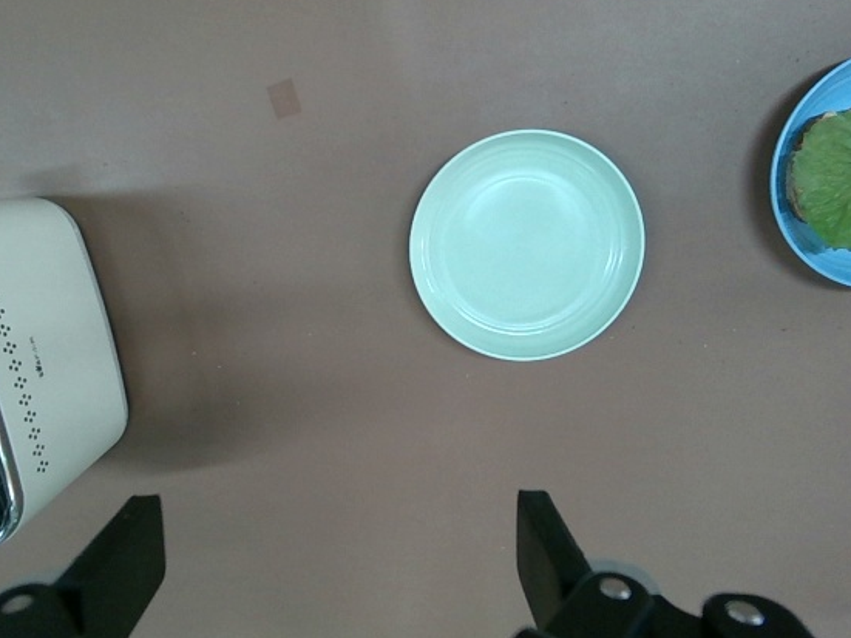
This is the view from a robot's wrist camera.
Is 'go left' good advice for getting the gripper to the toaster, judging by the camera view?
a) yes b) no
a) yes

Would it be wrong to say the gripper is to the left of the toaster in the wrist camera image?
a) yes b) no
a) yes

